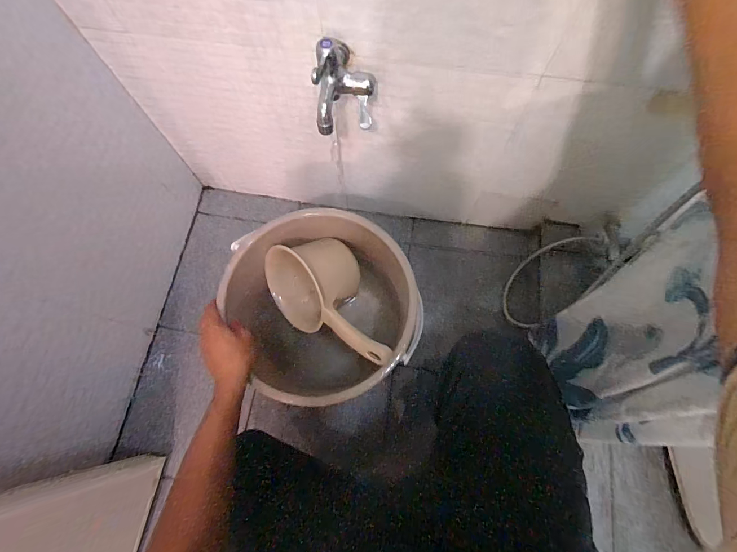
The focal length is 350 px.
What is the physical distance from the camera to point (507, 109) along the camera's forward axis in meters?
0.523

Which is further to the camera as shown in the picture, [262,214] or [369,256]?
[262,214]

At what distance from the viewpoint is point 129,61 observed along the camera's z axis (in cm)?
56.5

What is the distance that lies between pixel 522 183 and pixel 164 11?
636 mm

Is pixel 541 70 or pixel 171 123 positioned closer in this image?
pixel 541 70

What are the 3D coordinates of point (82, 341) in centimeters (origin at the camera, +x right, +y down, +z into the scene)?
(-48.4, 11.1, 59.3)

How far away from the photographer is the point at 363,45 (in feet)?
1.535

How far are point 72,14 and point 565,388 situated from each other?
928 millimetres

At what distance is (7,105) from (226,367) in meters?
0.432

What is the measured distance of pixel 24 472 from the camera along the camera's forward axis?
53.8 cm

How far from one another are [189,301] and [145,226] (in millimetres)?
187

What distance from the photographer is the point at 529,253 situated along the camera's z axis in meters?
0.778

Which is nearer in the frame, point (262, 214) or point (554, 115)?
point (554, 115)

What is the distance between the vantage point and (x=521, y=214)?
75.8cm

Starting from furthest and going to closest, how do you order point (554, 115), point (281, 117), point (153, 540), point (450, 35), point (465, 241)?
point (465, 241)
point (281, 117)
point (554, 115)
point (450, 35)
point (153, 540)

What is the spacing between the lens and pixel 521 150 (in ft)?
1.958

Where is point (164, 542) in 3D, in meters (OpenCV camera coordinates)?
(-0.208, 0.273, 0.358)

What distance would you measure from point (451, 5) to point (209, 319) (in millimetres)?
505

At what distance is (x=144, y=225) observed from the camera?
69.2 centimetres

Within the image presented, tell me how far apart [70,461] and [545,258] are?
0.983m

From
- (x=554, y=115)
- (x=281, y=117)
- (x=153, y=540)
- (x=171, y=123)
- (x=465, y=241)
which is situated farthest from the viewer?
(x=465, y=241)

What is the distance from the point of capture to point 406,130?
59.9 cm

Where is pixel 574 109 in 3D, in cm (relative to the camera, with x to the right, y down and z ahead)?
(29.5, -23.9, 50.2)
